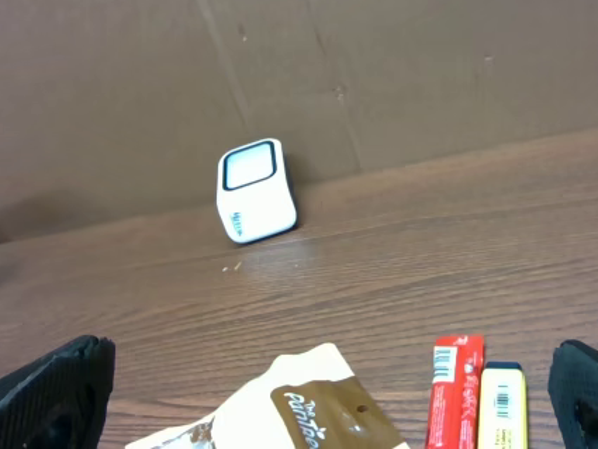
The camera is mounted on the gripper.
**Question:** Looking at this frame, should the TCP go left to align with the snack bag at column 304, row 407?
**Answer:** yep

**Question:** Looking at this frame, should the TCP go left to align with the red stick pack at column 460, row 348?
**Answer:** nope

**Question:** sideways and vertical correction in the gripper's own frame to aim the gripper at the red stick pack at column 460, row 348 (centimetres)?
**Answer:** right by 8.4 centimetres / down by 15.1 centimetres

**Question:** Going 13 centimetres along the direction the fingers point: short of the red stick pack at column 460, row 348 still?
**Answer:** yep

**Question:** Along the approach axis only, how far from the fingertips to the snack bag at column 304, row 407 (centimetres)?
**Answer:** about 13.4 centimetres

